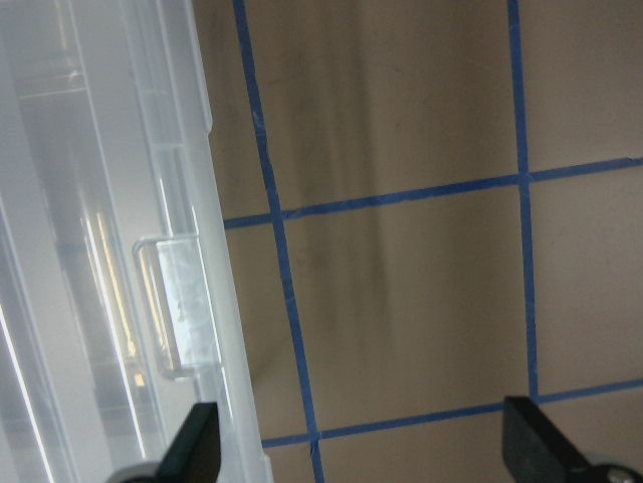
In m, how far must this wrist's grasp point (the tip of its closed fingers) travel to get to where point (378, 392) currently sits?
0.343

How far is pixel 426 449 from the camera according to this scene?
503mm

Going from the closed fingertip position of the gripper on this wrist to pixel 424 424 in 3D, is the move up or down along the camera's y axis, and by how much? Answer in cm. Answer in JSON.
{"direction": "down", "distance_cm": 13.6}

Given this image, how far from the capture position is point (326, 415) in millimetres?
488

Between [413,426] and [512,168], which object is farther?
[413,426]

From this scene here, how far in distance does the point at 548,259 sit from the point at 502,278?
1.89 inches

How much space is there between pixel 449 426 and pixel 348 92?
358 millimetres

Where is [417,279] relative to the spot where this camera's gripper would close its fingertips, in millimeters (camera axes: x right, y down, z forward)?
(81, -21, 301)

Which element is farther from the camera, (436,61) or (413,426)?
(413,426)

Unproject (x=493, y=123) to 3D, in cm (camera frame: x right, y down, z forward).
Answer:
(15.7, -10.9, 43.2)

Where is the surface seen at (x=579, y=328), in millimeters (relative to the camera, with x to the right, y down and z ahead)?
(263, 89, 480)

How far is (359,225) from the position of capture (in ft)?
1.466

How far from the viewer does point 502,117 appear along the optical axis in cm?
43.1

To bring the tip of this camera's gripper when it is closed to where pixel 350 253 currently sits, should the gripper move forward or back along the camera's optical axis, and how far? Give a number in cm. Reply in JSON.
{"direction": "forward", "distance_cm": 29.2}

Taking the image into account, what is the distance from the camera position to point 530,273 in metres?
0.465

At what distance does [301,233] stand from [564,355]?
0.990 ft

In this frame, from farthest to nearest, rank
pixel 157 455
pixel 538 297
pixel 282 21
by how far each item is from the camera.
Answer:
pixel 538 297 → pixel 157 455 → pixel 282 21

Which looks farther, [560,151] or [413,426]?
[413,426]

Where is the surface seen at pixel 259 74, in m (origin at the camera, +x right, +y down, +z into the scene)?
(-0.057, -0.147, 0.414)

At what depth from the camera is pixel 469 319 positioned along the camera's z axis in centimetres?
47.3

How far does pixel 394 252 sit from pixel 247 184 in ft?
0.505

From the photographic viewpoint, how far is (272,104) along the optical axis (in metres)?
0.419

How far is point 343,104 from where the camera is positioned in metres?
0.422

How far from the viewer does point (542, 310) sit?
474 mm

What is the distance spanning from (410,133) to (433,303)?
0.551ft

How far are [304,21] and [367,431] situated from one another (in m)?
0.406

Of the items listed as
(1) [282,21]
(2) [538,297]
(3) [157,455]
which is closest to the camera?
(1) [282,21]
